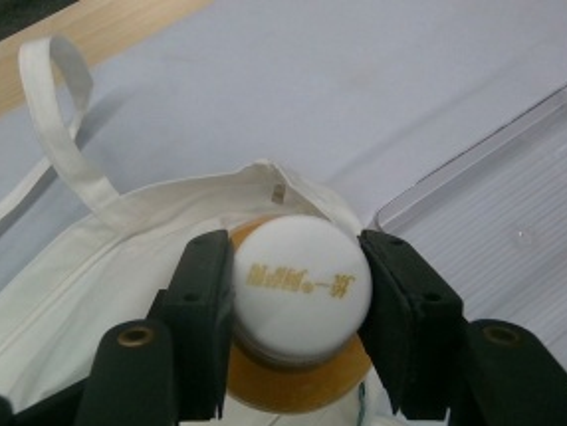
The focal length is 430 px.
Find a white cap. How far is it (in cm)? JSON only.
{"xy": [302, 272], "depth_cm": 9.2}
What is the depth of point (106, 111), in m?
0.384
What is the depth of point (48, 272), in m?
0.309
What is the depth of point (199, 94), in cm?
38.9
